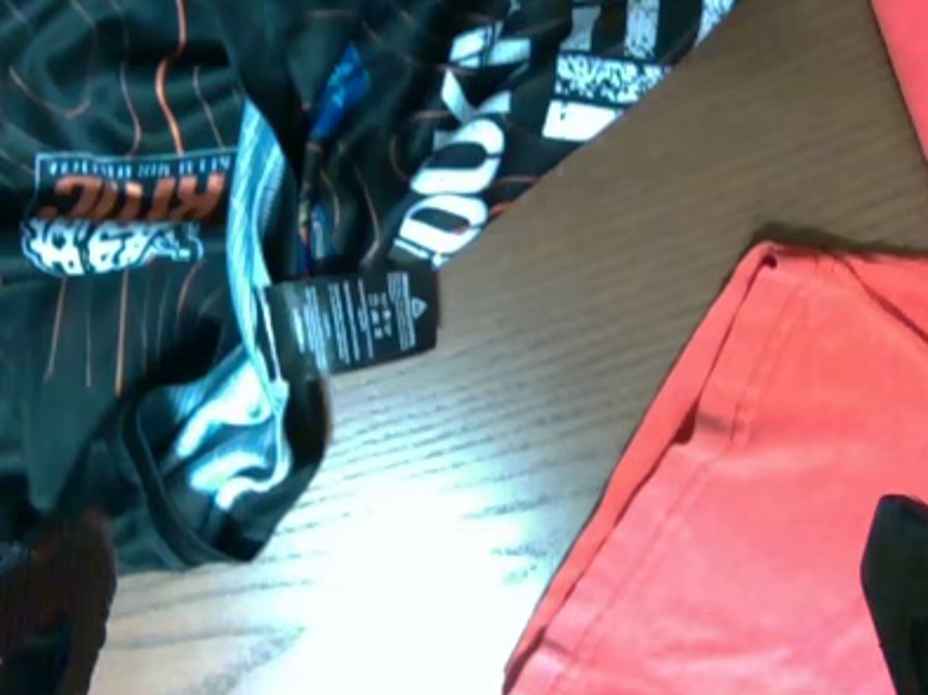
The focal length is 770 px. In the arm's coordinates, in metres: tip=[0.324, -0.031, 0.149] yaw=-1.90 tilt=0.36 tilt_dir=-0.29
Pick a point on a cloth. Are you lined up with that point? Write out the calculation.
Cloth: at (147, 85)
Spot straight below the gripper: (492, 349)
Gap right in the image ≈ -0.110 m
Gap up in the image ≈ 0.085 m
Image right, in the arm's axes = (cos(yaw), sin(yaw)) = (cos(-1.90), sin(-1.90)) = (-0.323, -0.946)
Image up, in the arm's axes = (-sin(yaw), cos(yaw)) = (0.946, -0.323)
Move = gap right × image right + gap up × image up = -0.110 × (-0.323, -0.946) + 0.085 × (0.946, -0.323) = (0.116, 0.077) m
New position = tip + move = (0.324, -0.031) + (0.116, 0.077) = (0.440, 0.046) m
Length of the move = √(0.116² + 0.077²) = 0.139 m
Lined up (within 0.02 m)? 0.139 ≥ 0.02, so no
